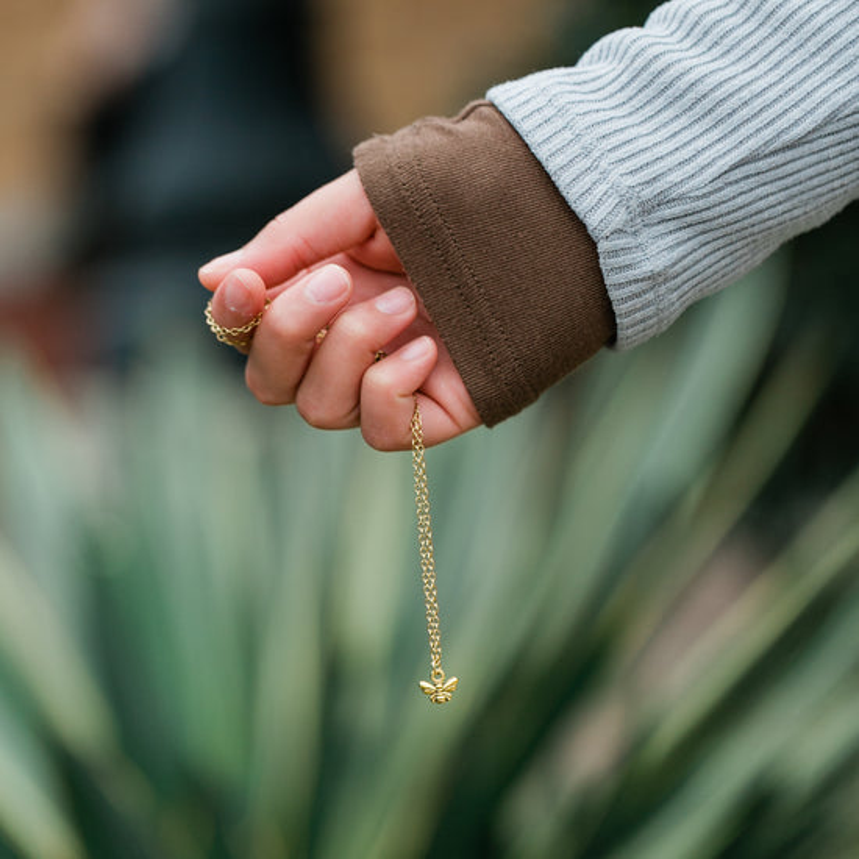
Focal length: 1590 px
> Longest side of the brown sleeve cuff at (x=489, y=255) — how long? I need it in centimetres. Return JSON.
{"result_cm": 8.1}
> Let me know the depth of the gold jewelry at (x=427, y=572). I need it in centimetres. Return JSON.
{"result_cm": 47.1}
> What depth would a depth sensor at the camera report for the brown sleeve cuff at (x=489, y=255)? I need it in centimetres. Return JSON.
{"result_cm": 44.1}
